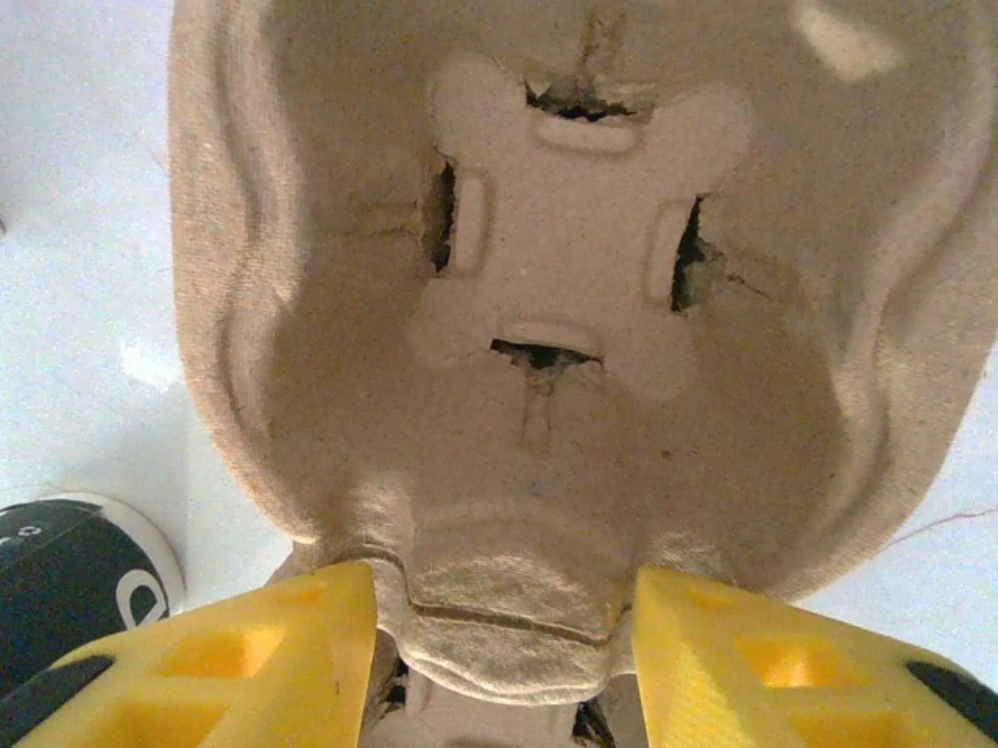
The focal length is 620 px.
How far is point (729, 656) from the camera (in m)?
0.065
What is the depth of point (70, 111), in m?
0.157
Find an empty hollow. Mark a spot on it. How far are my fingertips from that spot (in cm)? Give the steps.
Where the fingertips would meet: pixel (504, 593), depth ≈ 9.4 cm
Empty hollow: pixel (569, 312), depth ≈ 12.0 cm
Ahead = object depth − fingertip depth = 12.0 − 9.4 = 2.6 cm
Right of the fingertips ≈ 1.3 cm
Down from the fingertips ≈ -4.6 cm
Distance = √(ahead² + right² + down²) = √(2.6² + 1.3² + (-4.6)²) = 5.4 cm
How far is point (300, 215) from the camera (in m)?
0.082
